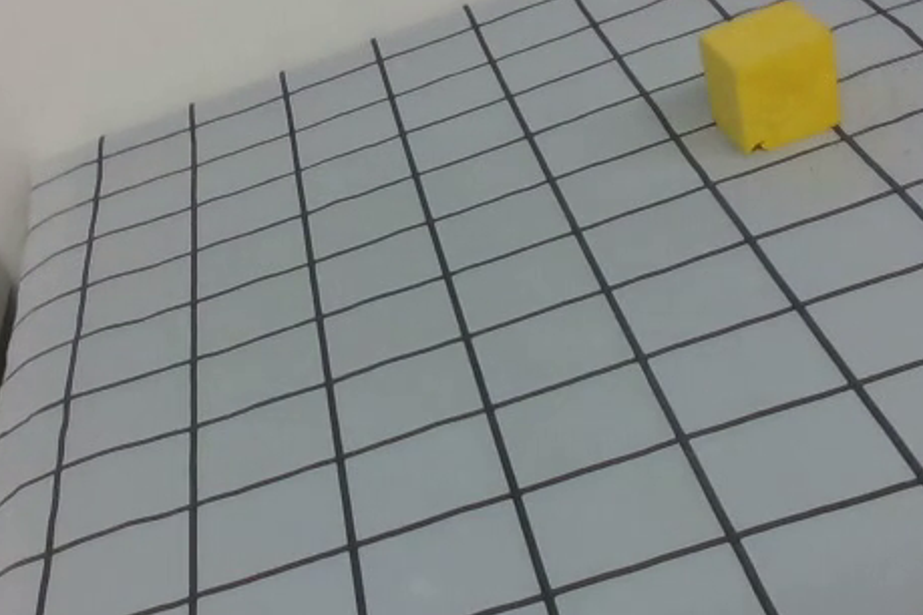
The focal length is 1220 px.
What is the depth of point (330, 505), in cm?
35.4
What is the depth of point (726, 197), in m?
0.41
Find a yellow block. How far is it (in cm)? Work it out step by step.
Location: (769, 61)
Edge pixels: (760, 11), (786, 141)
Apparent span = sqrt((786 - 760)**2 + (141 - 11)**2) = 133 px
True span ~ 4.6 cm
Depth = focal length * true span / apparent span = 1220 * 4.6 / 133 = 42.2 cm
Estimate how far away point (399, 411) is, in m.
0.38
